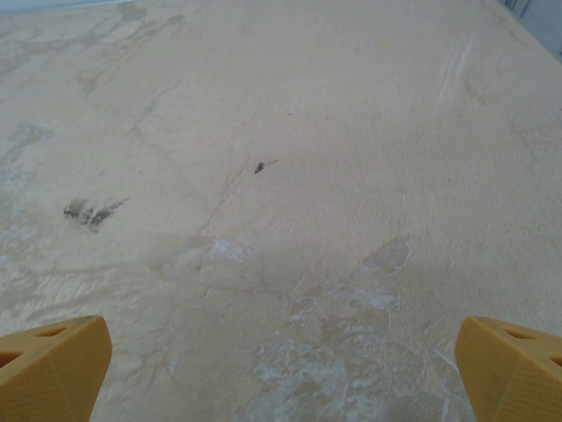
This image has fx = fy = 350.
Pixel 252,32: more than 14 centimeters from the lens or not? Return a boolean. True
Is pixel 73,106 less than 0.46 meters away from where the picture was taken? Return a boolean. True
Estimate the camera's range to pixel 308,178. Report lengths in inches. I'd estimate 8 inches.
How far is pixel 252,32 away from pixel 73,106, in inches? Straight line: 6 inches.
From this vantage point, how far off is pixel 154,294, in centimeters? 16 centimeters, roughly.
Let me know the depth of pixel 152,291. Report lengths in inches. Around 6 inches.
